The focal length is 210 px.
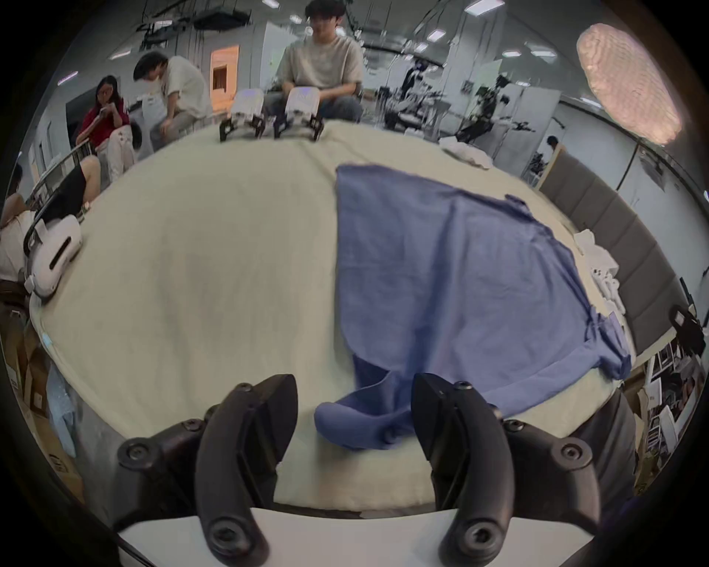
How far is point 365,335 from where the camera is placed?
17.7cm

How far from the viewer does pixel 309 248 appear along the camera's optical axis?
0.233m

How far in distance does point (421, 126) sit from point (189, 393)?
4336 mm

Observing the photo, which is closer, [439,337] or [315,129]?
[439,337]

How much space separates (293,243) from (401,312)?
0.471ft

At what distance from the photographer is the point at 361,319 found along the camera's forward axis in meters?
0.186

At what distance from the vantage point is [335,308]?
191mm

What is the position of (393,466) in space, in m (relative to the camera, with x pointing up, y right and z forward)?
(-0.135, 0.028, 0.114)

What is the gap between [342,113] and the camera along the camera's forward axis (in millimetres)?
816

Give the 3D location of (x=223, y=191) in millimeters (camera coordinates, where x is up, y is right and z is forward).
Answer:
(158, -225, 289)

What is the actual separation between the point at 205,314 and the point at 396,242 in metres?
0.230

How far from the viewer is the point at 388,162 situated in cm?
46.4

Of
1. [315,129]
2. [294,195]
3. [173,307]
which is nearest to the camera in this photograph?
[173,307]

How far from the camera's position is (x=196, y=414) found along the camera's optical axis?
0.360 feet

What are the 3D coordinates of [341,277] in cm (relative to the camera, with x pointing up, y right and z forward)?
(0.6, -1.4, 21.2)

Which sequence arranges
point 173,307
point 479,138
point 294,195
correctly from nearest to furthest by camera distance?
1. point 173,307
2. point 294,195
3. point 479,138

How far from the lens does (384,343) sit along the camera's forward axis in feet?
0.570

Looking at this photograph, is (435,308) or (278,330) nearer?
(278,330)

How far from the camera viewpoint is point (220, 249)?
21.3 cm

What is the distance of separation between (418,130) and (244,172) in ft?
12.615

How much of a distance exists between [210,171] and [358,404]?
0.500 m

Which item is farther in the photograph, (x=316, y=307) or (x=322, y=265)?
(x=322, y=265)

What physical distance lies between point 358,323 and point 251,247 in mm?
150
